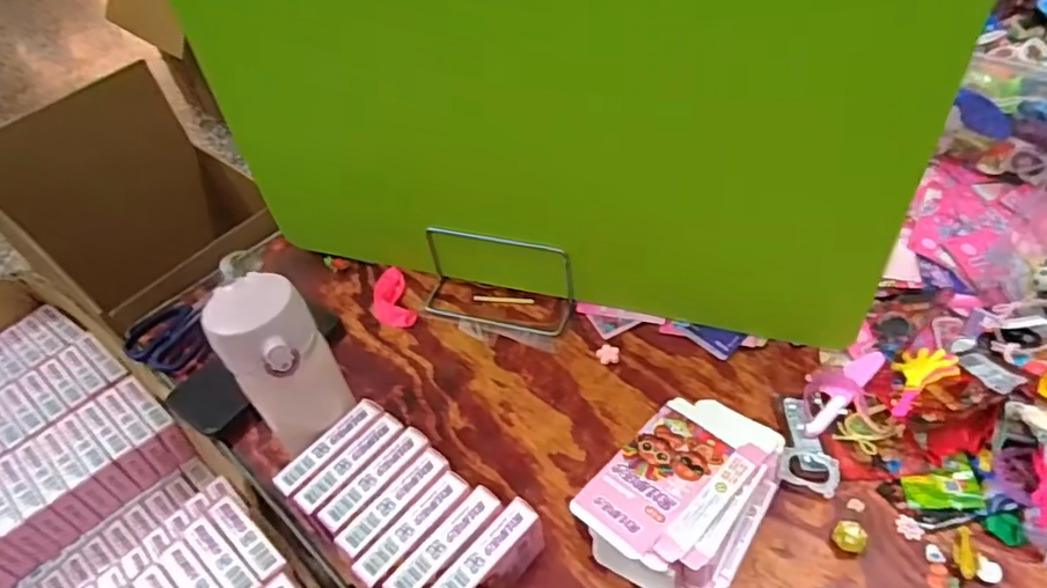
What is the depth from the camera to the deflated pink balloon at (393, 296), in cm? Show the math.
Opposite edges: (386, 268), (406, 328)
Real span across the view: about 6.7 cm
Span in pixels = sqrt((406 - 386)^2 + (328 - 268)^2) = 63 px
Focal length: about 660 px
Distance = focal length * real span / span in pixels = 660 * 6.7 / 63 = 70.2 cm
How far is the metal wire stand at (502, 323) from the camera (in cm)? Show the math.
Opposite edges: (435, 271), (575, 294)
Real span across the view: about 14.1 cm
Span in pixels = sqrt((575 - 435)^2 + (294 - 271)^2) = 142 px
Distance = focal length * real span / span in pixels = 660 * 14.1 / 142 = 65.5 cm
